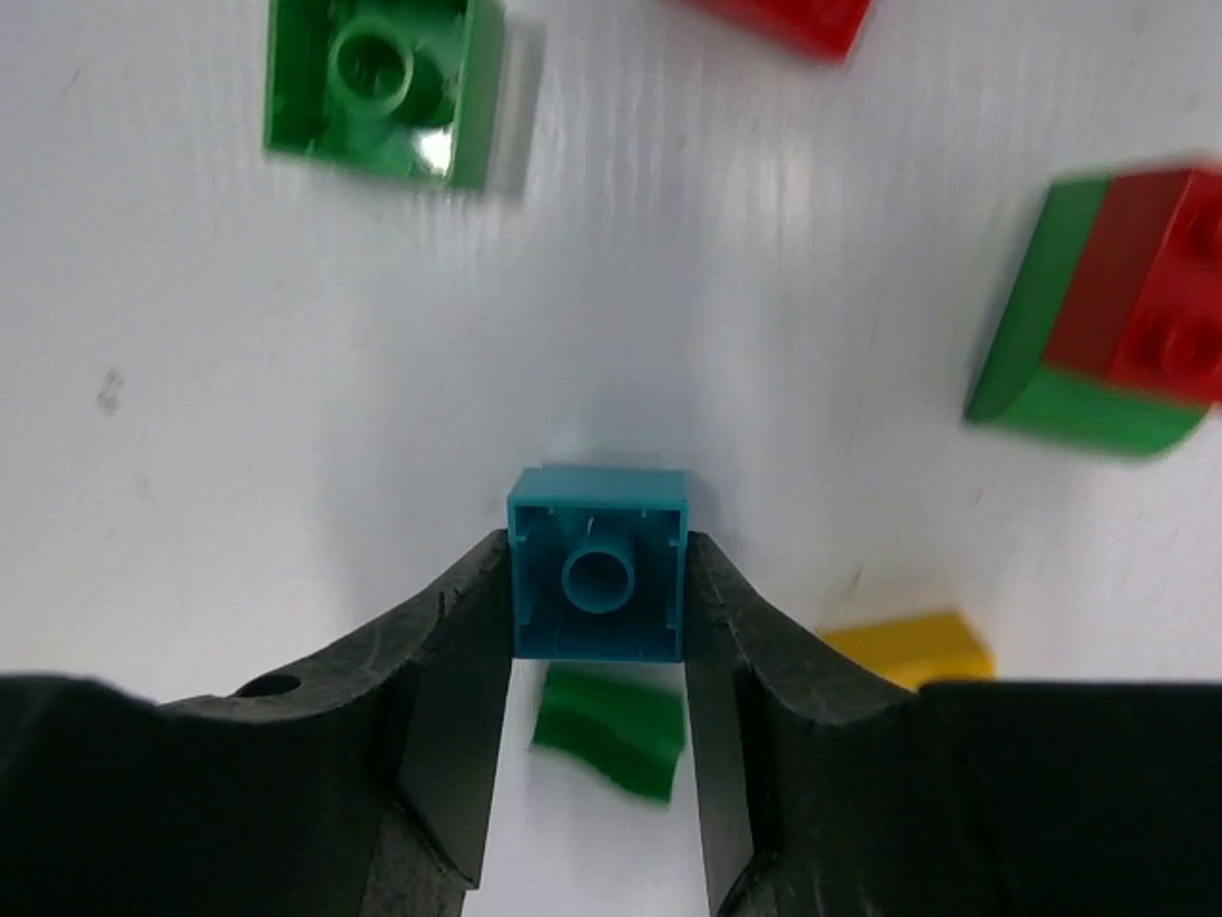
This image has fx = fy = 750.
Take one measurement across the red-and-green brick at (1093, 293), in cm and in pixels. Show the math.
True size ~ 4.7 cm
Opposite edges: (1093, 176), (1093, 447)
Apparent size = 447 - 176 = 271 px
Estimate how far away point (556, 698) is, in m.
0.163
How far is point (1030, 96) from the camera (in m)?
0.131
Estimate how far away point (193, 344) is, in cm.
15.1
